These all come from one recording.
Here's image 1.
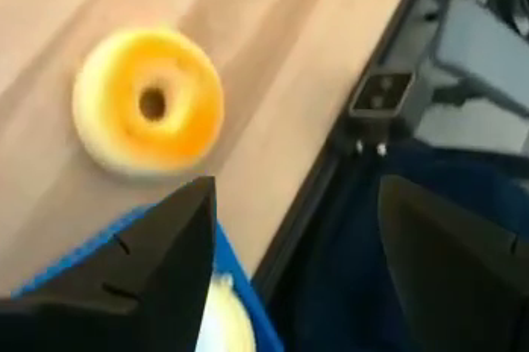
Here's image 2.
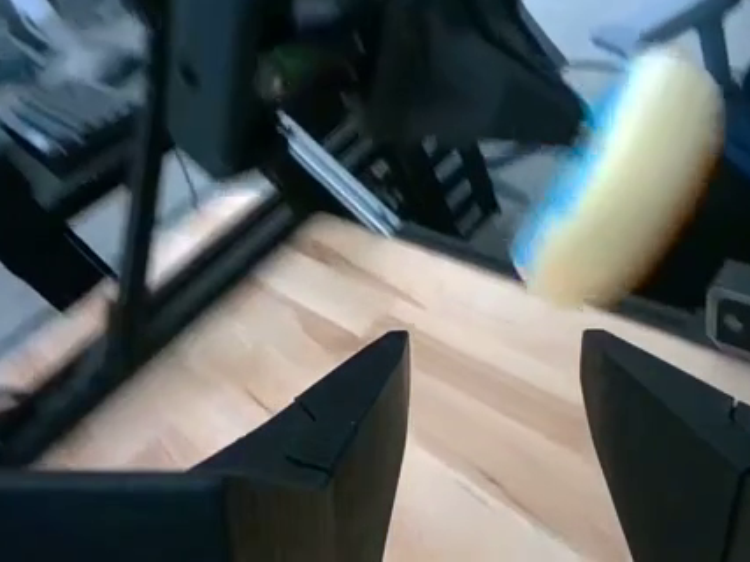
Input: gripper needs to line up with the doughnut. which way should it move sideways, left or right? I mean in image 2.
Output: Right.
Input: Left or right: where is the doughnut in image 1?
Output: Left.
